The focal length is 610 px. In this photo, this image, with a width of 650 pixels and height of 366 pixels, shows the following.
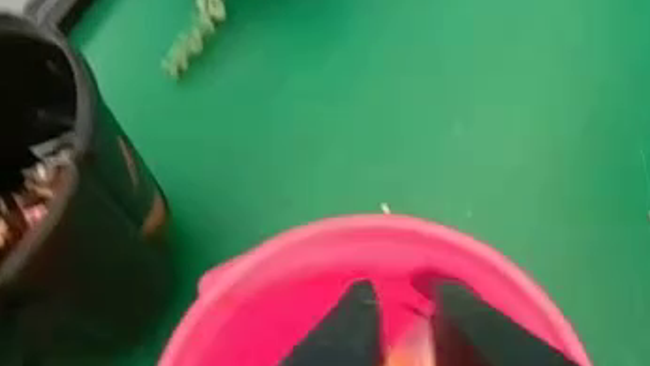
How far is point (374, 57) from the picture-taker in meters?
0.41

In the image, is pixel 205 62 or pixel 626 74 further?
pixel 205 62

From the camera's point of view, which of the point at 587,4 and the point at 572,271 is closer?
the point at 572,271

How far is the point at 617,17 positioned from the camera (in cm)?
38.4

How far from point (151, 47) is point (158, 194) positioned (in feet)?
0.56

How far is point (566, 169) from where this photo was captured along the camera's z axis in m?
0.34

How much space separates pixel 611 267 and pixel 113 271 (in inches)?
9.55

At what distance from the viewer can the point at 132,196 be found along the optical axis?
0.28 m

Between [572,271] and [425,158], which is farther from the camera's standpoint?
[425,158]

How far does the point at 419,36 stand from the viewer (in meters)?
0.41

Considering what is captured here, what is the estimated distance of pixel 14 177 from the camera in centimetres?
37.1

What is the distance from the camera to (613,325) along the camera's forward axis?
0.960ft

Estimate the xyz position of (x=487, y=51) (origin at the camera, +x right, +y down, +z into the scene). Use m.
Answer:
(0.104, -0.084, 0.391)

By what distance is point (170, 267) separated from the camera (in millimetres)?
331

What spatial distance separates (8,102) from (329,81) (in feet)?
0.63

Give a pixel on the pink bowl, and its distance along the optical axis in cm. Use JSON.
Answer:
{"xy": [267, 306], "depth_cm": 22.5}

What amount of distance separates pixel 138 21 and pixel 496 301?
0.37 meters

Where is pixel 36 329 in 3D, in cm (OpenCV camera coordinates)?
(-11.5, 5.9, 24.0)
